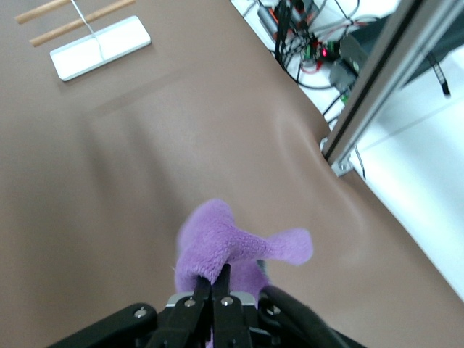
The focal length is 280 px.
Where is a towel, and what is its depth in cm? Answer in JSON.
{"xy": [212, 242], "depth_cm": 15.9}
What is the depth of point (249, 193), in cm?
53.5
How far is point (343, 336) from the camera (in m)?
0.11
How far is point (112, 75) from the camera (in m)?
0.66
